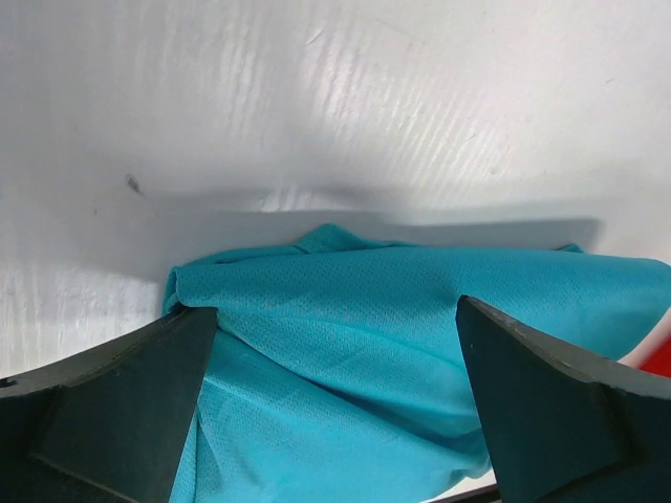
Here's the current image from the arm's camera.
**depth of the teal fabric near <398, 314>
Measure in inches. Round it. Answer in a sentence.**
Along the camera's viewing axis, the teal fabric near <398, 314> is 6 inches out.

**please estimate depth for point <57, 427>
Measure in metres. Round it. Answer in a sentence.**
Point <57, 427> is at a depth of 0.07 metres.

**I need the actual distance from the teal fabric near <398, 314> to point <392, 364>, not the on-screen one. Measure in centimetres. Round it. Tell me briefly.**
Straight-line distance, the teal fabric near <398, 314> to point <392, 364>: 3 centimetres.

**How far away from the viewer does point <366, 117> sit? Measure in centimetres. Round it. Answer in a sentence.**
Measured from the camera, point <366, 117> is 13 centimetres away.

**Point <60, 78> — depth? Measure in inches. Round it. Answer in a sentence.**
Point <60, 78> lies at roughly 4 inches from the camera.

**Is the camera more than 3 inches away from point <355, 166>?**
yes

